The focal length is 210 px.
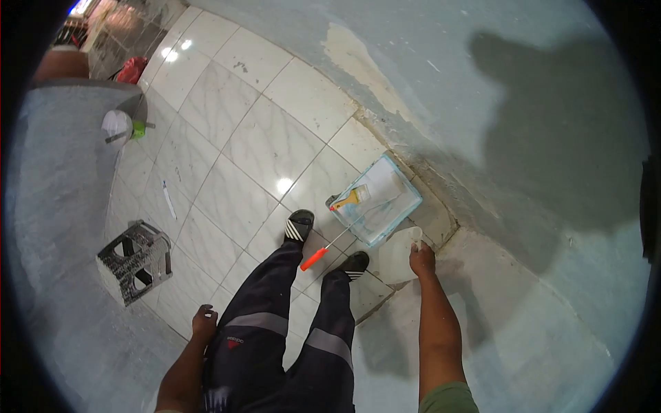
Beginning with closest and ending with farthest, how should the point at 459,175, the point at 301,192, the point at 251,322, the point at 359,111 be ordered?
the point at 251,322 → the point at 459,175 → the point at 359,111 → the point at 301,192

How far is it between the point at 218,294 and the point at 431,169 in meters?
1.409

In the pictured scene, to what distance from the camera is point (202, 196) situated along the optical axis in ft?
3.268

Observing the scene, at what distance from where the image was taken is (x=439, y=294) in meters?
0.457

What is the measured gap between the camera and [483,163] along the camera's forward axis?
0.406m

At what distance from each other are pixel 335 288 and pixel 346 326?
0.212 m

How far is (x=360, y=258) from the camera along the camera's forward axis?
41.44 inches

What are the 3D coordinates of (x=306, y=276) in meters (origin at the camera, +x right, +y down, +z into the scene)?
(-0.135, 0.366, 1.098)

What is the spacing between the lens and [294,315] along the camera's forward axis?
1.184 metres

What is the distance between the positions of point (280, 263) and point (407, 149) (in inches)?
28.63

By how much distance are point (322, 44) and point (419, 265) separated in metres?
0.724

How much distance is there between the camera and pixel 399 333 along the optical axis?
92.3cm

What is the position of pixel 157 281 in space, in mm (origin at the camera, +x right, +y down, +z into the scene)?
(-1136, 472, 971)

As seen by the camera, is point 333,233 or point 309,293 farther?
point 309,293

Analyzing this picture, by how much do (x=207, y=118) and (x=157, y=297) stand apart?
1493 mm

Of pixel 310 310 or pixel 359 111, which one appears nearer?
pixel 359 111

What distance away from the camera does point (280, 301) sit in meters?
0.675

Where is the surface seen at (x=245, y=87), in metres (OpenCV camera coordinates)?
(-0.419, -0.586, 0.843)

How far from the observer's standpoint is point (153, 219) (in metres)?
1.031

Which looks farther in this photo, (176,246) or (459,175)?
(176,246)

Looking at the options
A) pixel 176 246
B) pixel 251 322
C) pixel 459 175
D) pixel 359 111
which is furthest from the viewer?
pixel 176 246

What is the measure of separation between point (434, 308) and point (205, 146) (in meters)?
1.165

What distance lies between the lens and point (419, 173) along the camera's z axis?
0.927m
